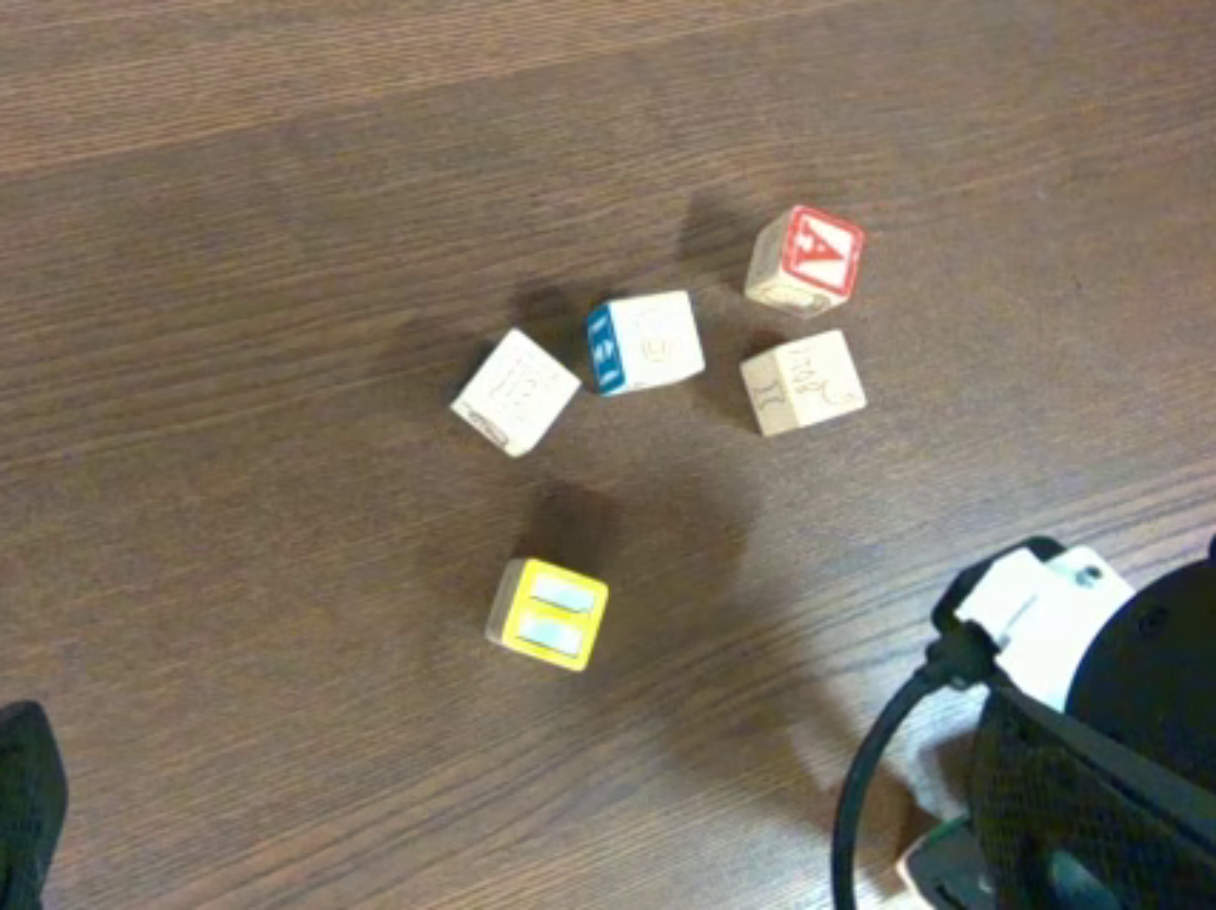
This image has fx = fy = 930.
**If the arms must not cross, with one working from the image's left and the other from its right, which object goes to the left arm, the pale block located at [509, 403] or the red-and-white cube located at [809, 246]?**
The pale block.

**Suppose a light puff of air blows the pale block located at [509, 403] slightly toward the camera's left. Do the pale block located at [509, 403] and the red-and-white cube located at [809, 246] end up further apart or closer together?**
Further apart.

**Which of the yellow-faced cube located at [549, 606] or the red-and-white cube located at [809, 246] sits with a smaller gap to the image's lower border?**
The yellow-faced cube.

